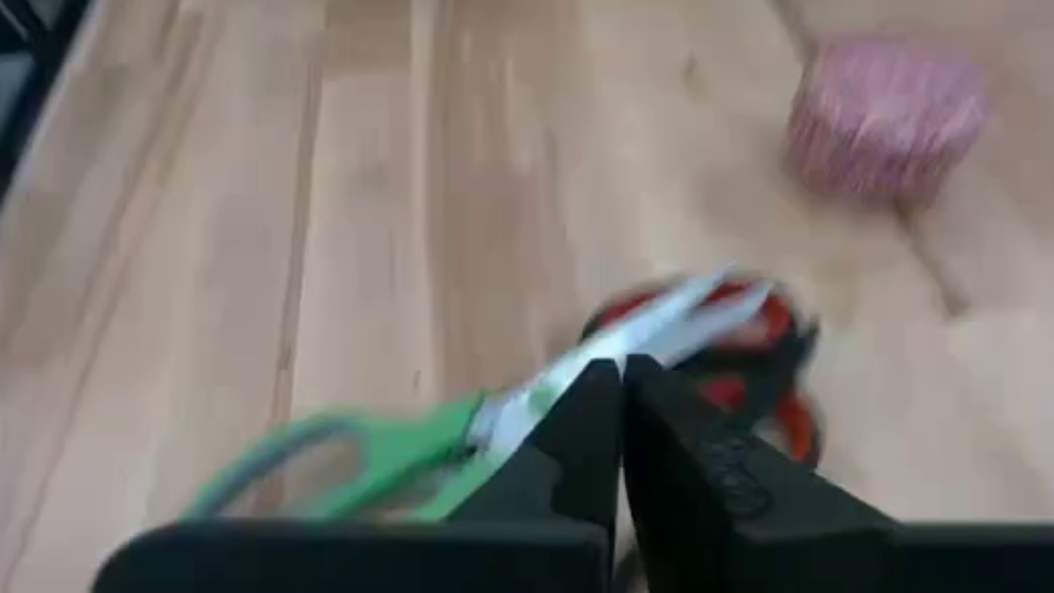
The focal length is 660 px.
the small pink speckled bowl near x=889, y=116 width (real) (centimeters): 5.9
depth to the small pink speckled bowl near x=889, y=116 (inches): 8.6
